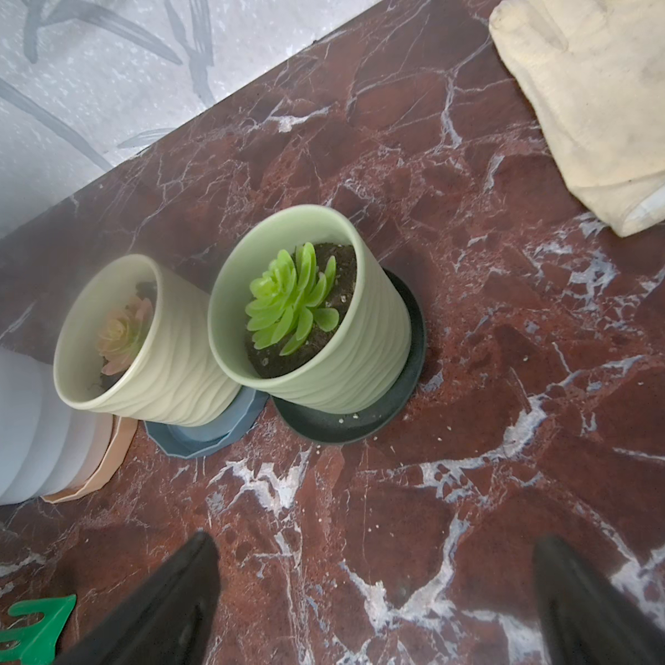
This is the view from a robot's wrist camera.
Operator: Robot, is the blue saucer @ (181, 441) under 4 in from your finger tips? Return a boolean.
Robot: False
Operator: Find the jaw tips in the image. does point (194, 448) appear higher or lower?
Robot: Higher
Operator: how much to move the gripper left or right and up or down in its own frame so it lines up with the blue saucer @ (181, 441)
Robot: Left by 6.4 in; down by 5.0 in
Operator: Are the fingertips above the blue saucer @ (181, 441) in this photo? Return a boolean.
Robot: False
